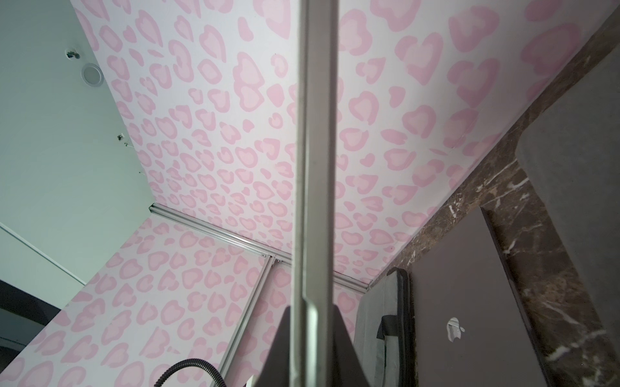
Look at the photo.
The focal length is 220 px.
Along the camera's viewing axis, point (207, 163) is 71 centimetres out.
Point (258, 256) lies at a distance from point (482, 254) of about 76 centimetres.
The distance between the lens and point (270, 144) is 58 centimetres.
The depth of point (258, 256) minus the depth of point (428, 176) comes out to 40 centimetres.
Point (385, 305) appears at a camera distance of 53 centimetres.
As far as I can tell, point (482, 254) is 32 centimetres from the camera.
